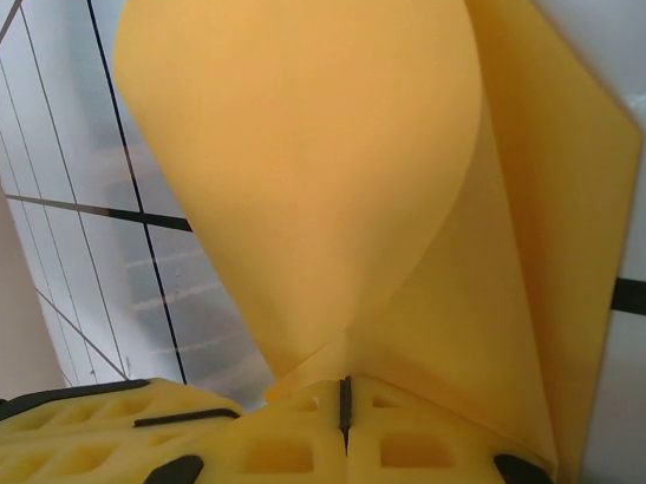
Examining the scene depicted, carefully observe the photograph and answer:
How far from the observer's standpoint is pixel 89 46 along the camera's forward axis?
0.531ft

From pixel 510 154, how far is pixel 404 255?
0.02 meters

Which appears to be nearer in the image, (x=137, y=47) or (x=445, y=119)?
(x=445, y=119)

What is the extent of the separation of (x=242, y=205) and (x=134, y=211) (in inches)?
3.29

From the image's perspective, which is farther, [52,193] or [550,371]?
[52,193]

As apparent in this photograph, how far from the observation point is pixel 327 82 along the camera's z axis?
7.5 cm

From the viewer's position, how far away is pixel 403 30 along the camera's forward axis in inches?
2.43

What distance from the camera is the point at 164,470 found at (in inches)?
2.43

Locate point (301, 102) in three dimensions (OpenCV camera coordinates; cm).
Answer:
(-0.4, -2.5, 8.2)

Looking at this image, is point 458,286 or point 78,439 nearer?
point 458,286

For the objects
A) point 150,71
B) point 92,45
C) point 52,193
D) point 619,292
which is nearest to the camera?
point 619,292

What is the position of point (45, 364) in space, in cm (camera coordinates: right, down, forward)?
(-31.9, 14.1, 54.4)

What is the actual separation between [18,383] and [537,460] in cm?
61.3

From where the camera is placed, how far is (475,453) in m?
0.06

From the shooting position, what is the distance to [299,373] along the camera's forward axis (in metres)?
0.11

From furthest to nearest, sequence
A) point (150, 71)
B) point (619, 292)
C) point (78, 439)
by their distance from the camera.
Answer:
1. point (150, 71)
2. point (78, 439)
3. point (619, 292)

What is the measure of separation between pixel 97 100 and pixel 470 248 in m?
0.16

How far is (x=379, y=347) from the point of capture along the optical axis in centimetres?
8.5

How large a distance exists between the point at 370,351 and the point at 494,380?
1.03 inches

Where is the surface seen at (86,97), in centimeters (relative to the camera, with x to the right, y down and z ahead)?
(-9.1, -5.6, 18.0)

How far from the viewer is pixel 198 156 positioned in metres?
0.12

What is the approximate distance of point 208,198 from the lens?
0.12m

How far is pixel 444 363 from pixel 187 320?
0.365 ft
